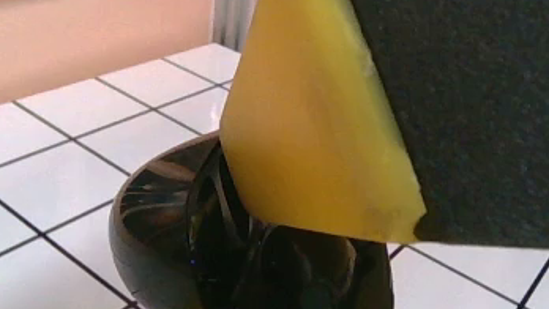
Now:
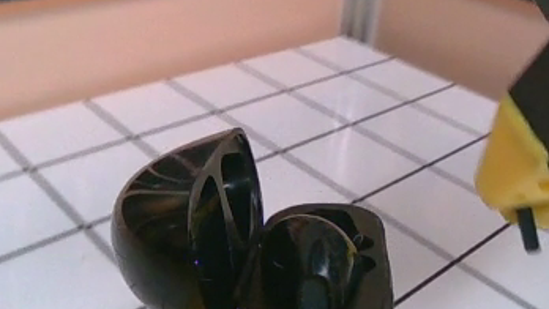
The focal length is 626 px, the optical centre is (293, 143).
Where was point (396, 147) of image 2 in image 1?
hidden
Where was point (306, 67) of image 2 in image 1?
[177, 79]
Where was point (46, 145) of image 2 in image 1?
out of view
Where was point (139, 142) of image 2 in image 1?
out of view
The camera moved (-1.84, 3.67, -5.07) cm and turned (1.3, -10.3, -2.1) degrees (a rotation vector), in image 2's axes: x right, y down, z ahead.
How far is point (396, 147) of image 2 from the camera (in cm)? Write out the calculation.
Same point in image 1: hidden, so can't triangulate
Estimated depth ≈ 62.5 cm
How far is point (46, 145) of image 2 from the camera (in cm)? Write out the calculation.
Same point in image 1: out of view, so can't triangulate
Estimated depth ≈ 56.7 cm
